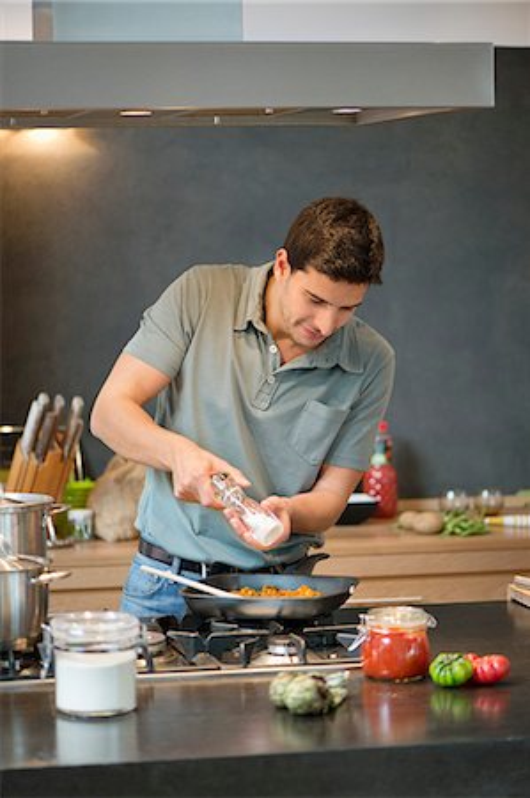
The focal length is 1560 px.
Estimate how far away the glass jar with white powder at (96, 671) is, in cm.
252.0
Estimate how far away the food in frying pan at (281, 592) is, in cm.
313.6
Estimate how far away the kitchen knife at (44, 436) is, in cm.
489.5
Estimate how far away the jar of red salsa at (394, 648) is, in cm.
274.4
